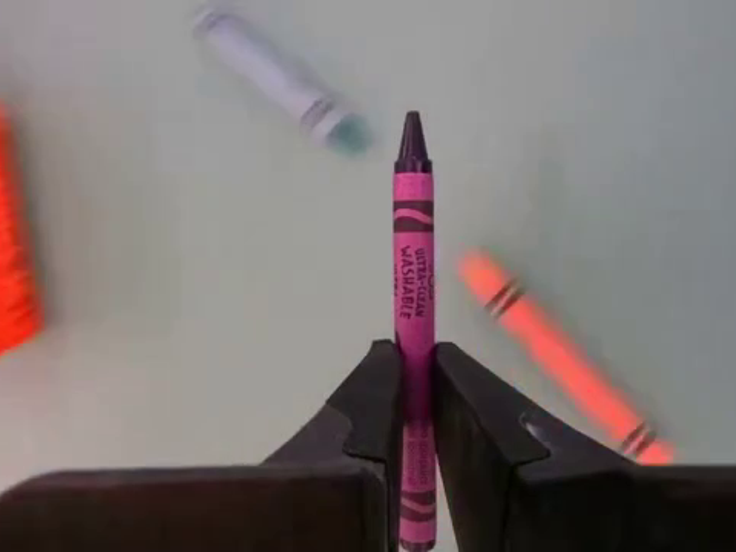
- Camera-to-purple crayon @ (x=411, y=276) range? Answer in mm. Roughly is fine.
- 98 mm.
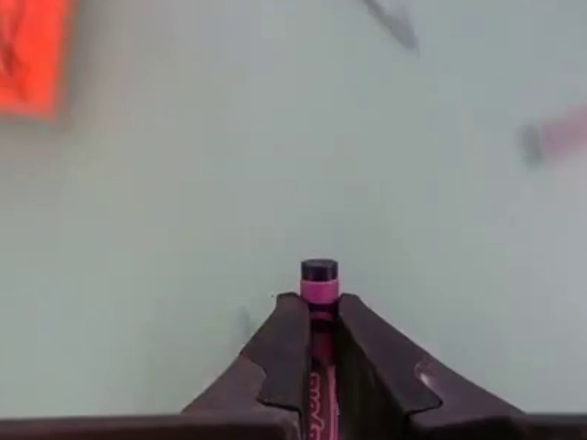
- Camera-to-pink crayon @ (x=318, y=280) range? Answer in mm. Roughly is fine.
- 102 mm.
